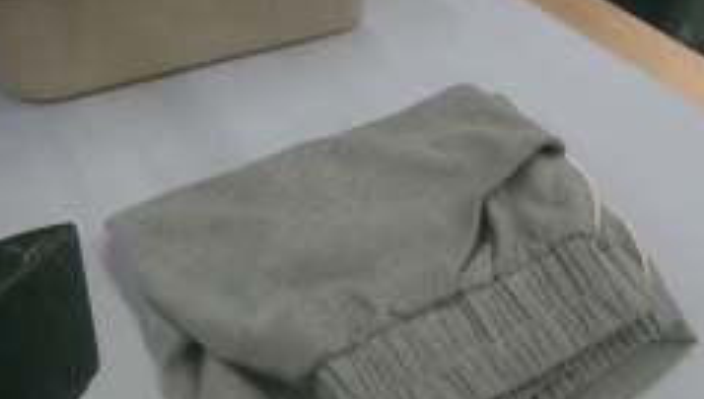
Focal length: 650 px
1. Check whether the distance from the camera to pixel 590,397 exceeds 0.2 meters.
Yes.
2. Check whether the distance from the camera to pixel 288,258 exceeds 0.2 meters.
Yes.
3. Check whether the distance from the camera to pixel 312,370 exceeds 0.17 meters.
Yes.
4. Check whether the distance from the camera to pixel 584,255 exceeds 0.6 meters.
No.
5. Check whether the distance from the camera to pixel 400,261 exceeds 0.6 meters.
No.
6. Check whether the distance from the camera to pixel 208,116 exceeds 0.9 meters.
No.
